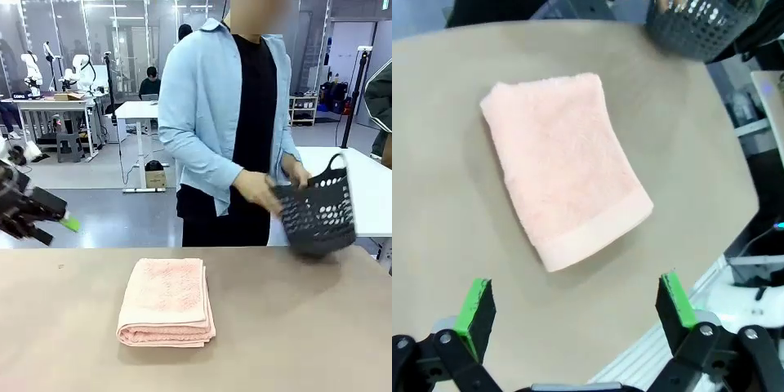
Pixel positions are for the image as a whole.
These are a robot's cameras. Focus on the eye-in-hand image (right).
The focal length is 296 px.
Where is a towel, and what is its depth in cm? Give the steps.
Location: (561, 174)
Edge pixels: (530, 81), (601, 248)
Size in the image = √((601 - 530)² + (248 - 81)²) = 181 px
Actual size ≈ 24.2 cm
Depth = focal length × actual size / size in the image = 296 × 24.2 / 181 = 39.6 cm
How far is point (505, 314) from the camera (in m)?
0.361
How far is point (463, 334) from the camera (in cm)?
9.8
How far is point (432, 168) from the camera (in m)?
0.344
